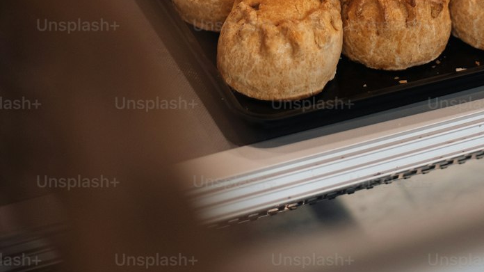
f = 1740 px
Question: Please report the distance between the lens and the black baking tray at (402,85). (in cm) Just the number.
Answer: 113.6

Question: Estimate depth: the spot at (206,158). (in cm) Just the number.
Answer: 109.0

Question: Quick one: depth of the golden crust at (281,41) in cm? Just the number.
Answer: 110.9

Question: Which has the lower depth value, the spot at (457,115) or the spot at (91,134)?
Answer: spot at (91,134)

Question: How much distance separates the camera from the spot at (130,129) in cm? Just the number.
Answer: 64.3

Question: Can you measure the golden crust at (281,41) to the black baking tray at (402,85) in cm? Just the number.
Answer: 8.9

